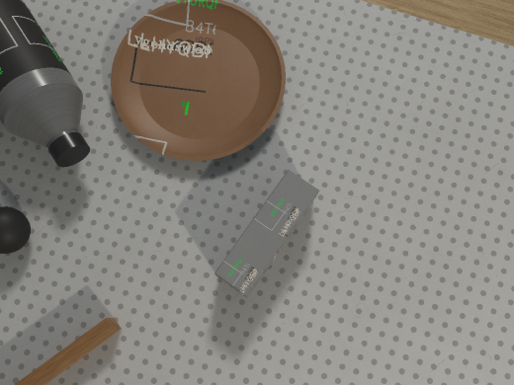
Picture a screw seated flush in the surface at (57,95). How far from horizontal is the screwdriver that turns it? 40°.
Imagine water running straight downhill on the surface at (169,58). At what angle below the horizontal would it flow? 0°.
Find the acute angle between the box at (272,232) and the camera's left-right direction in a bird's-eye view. 55°.
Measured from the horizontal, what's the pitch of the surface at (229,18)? 25°.
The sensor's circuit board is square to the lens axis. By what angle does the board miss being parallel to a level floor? 14°.
